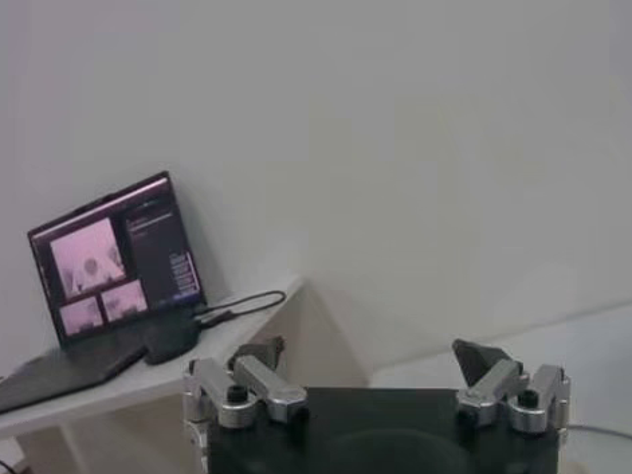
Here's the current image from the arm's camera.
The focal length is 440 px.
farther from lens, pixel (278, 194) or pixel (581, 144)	pixel (278, 194)
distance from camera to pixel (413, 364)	74.3 cm
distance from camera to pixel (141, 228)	83.9 cm
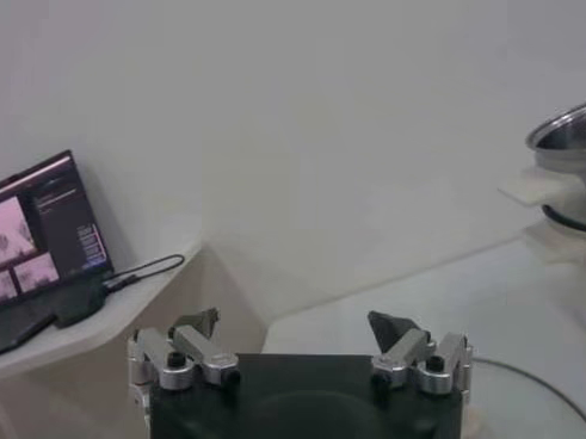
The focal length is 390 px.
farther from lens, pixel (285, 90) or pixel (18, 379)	pixel (18, 379)
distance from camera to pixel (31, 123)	74.9 cm
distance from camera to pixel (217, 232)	76.4 cm
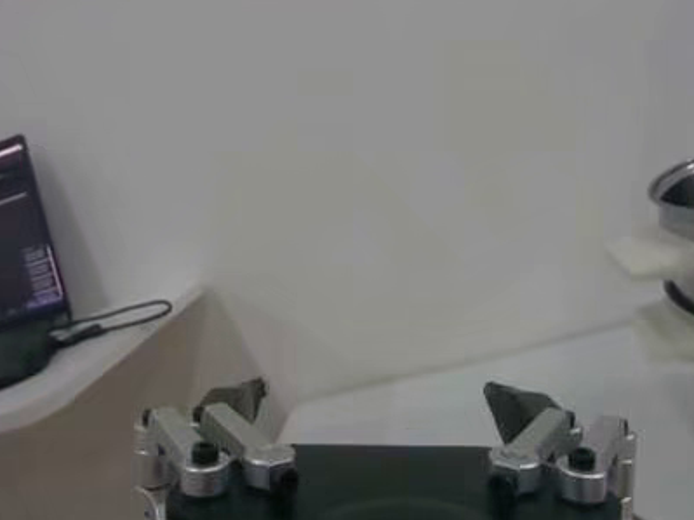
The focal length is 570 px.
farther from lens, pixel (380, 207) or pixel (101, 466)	pixel (101, 466)
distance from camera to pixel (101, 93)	75.1 cm
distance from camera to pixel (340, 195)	74.1 cm
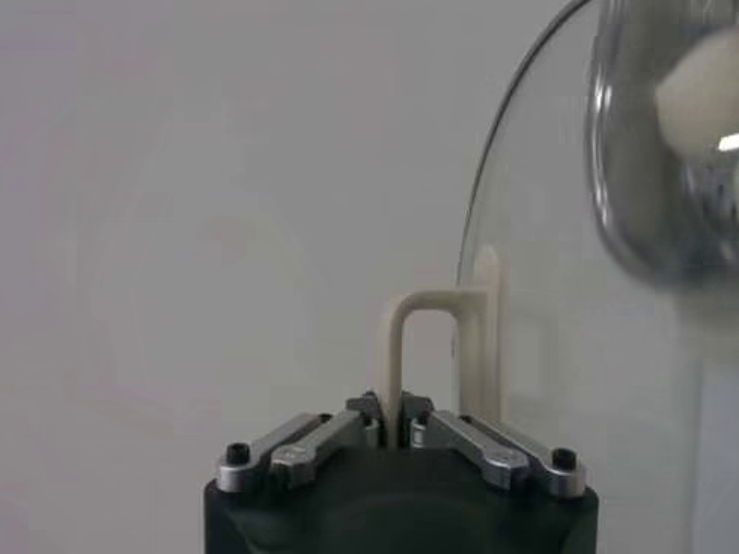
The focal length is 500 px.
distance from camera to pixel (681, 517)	53.9 cm
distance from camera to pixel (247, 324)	57.4 cm
